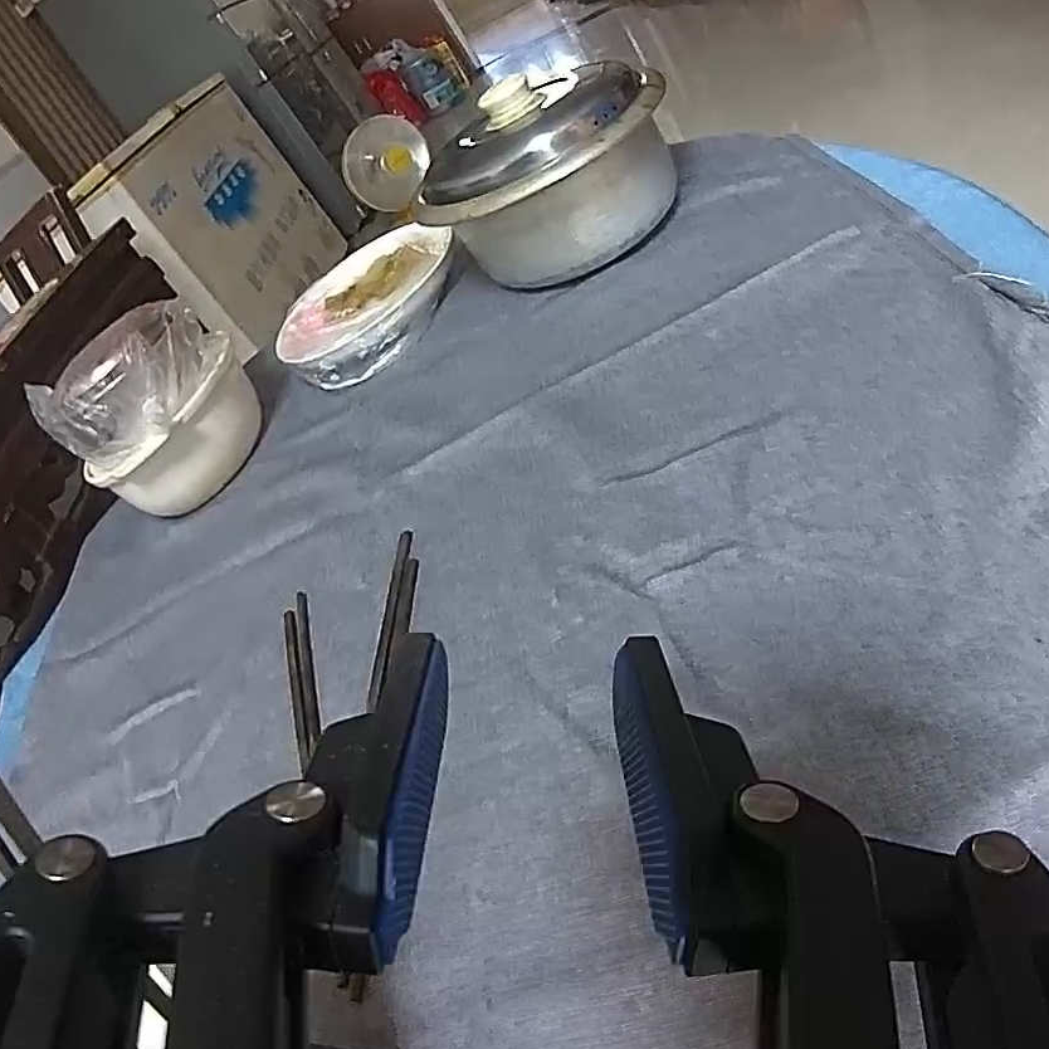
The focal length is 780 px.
Question: Tell me the width of the metal pot @ (x=560, y=176) in the real world.
Answer: 189 mm

